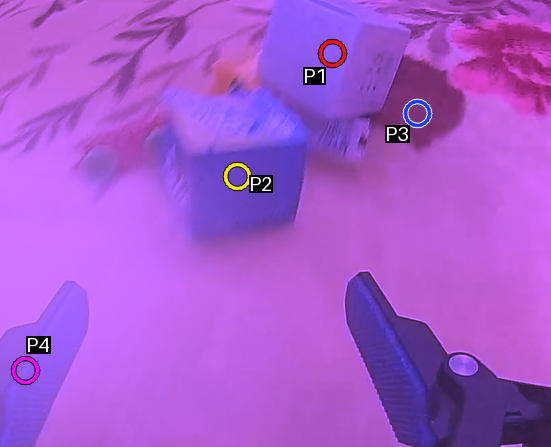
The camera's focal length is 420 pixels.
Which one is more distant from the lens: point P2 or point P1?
Point P1
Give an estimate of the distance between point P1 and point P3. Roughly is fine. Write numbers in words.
Eight centimetres
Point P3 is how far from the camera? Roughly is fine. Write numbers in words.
Twenty-six centimetres
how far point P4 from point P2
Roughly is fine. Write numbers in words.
Twelve centimetres
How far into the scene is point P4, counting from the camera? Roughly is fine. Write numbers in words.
Seven centimetres
